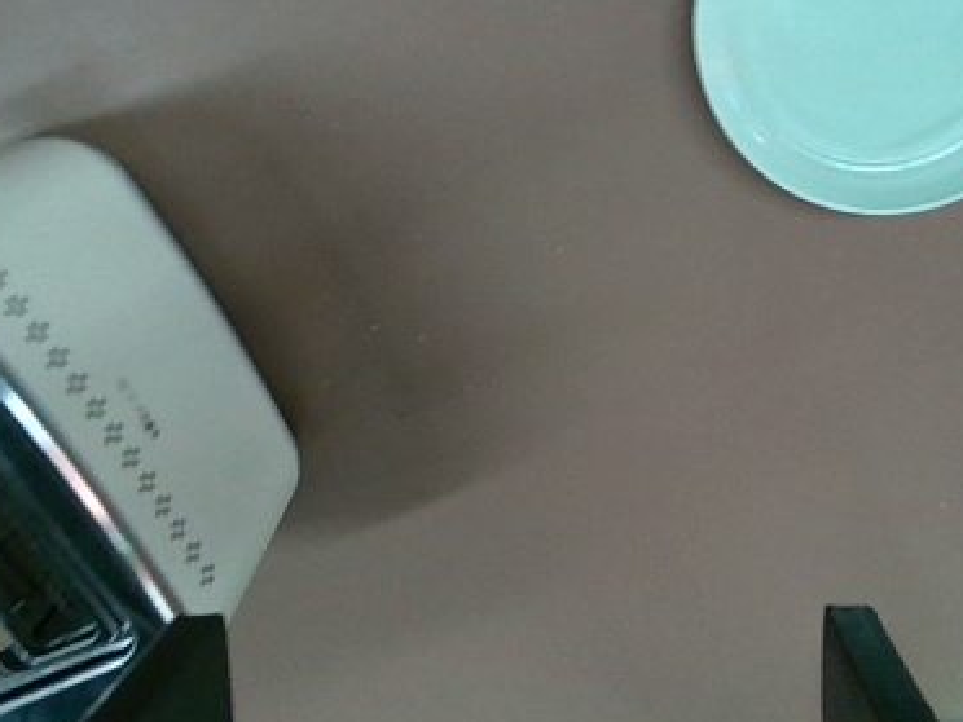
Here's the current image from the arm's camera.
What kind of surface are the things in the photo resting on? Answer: They are resting on a plain, smooth, brownish-grey surface.
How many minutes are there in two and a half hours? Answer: There are 150 minutes in two and a half hours.
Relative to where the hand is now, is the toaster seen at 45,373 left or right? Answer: Left.
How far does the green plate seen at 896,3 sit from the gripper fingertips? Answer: Approx. 416 mm.
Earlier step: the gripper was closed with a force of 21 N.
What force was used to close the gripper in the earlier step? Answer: 21 N
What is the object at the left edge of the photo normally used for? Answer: It is normally used for toasting slices of bread.
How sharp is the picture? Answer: Slightly blurry and a bit grainy.
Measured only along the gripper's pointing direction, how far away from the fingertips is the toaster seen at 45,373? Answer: Approx. 238 mm.
